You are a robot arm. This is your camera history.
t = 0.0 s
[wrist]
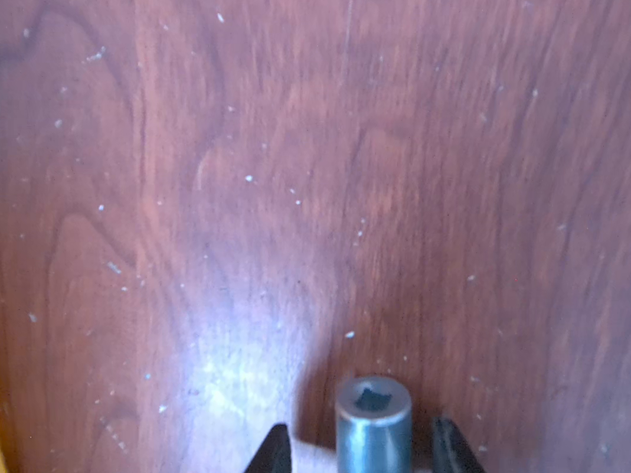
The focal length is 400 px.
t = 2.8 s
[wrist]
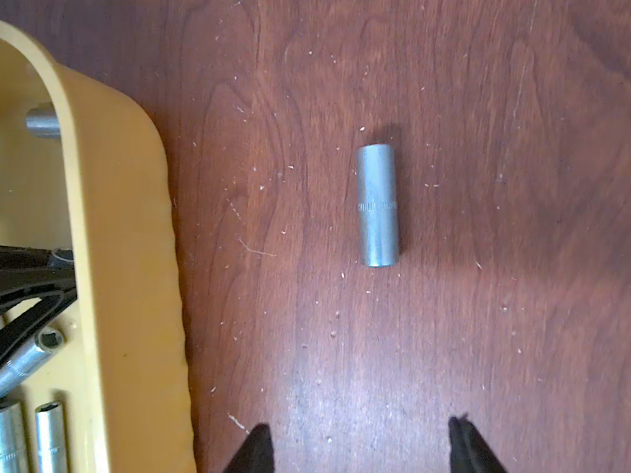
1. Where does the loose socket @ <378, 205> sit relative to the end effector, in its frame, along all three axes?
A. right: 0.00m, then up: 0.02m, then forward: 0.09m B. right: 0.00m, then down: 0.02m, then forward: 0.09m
A
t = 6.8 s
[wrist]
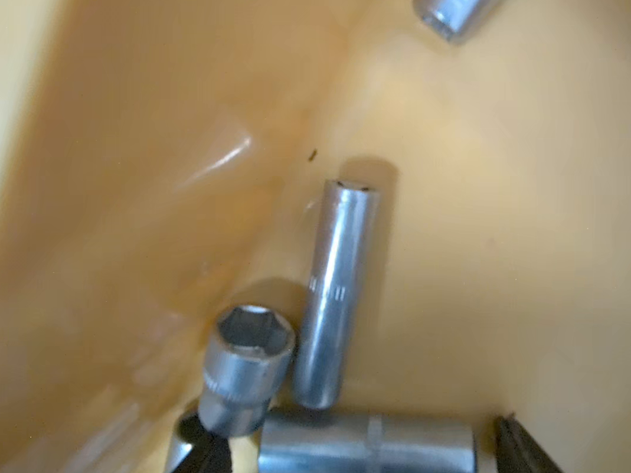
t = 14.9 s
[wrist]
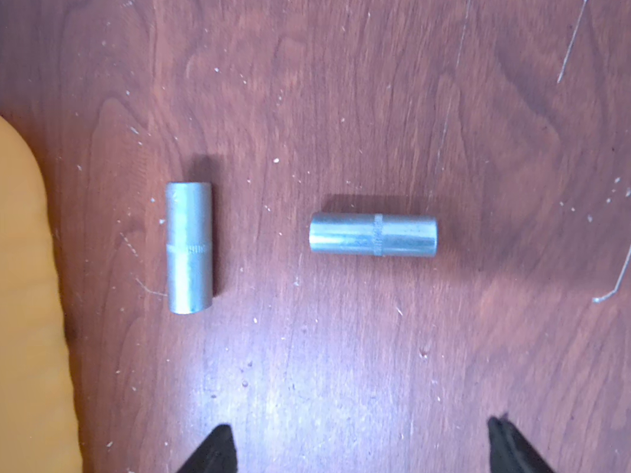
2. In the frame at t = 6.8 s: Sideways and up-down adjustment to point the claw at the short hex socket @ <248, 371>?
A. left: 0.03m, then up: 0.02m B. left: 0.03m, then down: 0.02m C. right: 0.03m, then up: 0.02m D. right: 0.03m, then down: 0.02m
A
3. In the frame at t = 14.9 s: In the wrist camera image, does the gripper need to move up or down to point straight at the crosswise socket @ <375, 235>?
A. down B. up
B
